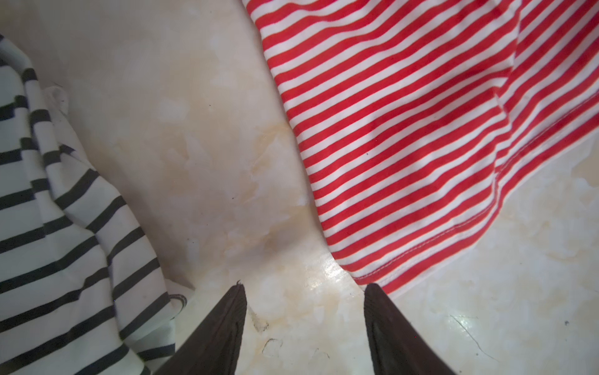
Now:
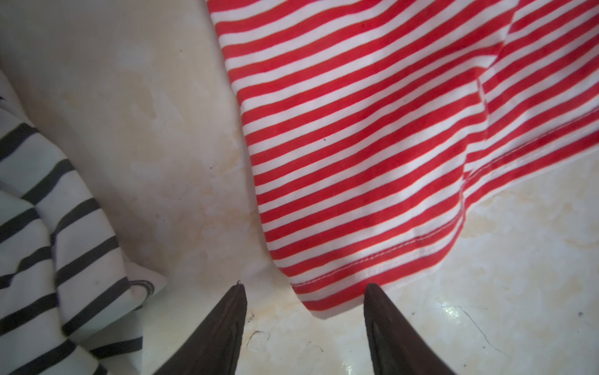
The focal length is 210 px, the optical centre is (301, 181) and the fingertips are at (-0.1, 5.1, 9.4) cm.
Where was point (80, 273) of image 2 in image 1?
[131, 289]
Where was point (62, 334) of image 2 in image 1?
[120, 339]
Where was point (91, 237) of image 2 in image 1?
[139, 258]
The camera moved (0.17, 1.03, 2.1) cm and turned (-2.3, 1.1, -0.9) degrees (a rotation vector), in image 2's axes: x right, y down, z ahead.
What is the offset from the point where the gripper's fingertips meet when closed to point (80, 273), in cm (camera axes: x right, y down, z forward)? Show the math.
Match in image 1: (131, 289)
Lens distortion: small
Corrected for the turn = (131, 289) rotated by (2.3, -1.1, 0.9) degrees = (126, 277)
Disparity in x = 126 - 80 = 46 px
Pixels from centre = 126 - 301 = -175 px
Depth = (focal length · move right - pixels from centre · move ahead) / disparity = (210 · 0.17 - (-175) · 2.1) / 46 = (35.7 - (-367.5)) / 46 = 403.2 / 46 = 8.8 cm
Right of the camera ≈ -9.3 cm
Down from the camera ≈ 3.6 cm
Offset = (right, down, depth) - fingertips = (-9.3, 3.6, 8.8) - (-0.1, 5.1, 9.4) = (-9.2, -1.5, -0.6) cm
If I closed now, would that point be between the fingertips? no
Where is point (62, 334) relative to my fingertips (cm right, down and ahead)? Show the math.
Match in image 1: (120, 339)
Lens distortion: small
Corrected for the turn = (120, 339) rotated by (2.3, -1.1, 0.9) degrees = (116, 326)
Disparity in x = 116 - 62 = 54 px
Pixels from centre = 116 - 301 = -185 px
Depth = (focal length · move right - pixels from centre · move ahead) / disparity = (210 · 0.17 - (-185) · 2.1) / 54 = (35.7 - (-388.5)) / 54 = 424.2 / 54 = 7.9 cm
Right of the camera ≈ -9.0 cm
Down from the camera ≈ 5.4 cm
Offset = (right, down, depth) - fingertips = (-9.0, 5.4, 7.9) - (-0.1, 5.1, 9.4) = (-8.9, 0.3, -1.5) cm
If I closed now, would that point be between the fingertips? no
